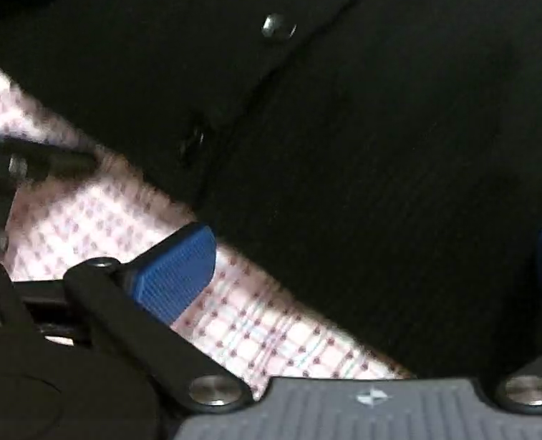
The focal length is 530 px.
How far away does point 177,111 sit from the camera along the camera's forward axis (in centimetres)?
18.7

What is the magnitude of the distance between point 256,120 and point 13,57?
11.3 centimetres

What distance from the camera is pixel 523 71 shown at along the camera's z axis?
0.575 feet

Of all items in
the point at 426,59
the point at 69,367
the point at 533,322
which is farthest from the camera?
the point at 426,59

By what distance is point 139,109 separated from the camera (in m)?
0.191

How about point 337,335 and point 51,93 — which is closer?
point 337,335

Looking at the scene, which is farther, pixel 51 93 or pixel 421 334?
pixel 51 93

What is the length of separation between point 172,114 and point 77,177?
0.141ft

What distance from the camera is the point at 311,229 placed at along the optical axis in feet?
0.553

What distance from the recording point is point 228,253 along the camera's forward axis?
176 mm

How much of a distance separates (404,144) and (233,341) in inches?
3.29

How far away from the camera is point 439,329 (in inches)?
6.08

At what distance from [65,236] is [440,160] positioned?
131 mm

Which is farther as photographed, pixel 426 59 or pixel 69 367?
pixel 426 59

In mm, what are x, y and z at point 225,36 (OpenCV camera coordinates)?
(-18, -67, 191)

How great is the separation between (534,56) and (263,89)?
4.09 inches

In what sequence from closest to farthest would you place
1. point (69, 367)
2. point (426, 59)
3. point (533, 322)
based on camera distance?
point (69, 367), point (533, 322), point (426, 59)

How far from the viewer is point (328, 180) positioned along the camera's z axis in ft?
0.562

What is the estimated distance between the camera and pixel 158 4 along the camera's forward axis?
0.200 m

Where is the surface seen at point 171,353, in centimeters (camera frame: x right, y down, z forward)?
(-1.5, 2.0, 7.6)

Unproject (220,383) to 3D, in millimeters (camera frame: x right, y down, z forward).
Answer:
(-7, 22, 69)

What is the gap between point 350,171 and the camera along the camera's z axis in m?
0.172

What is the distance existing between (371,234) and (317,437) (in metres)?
0.109
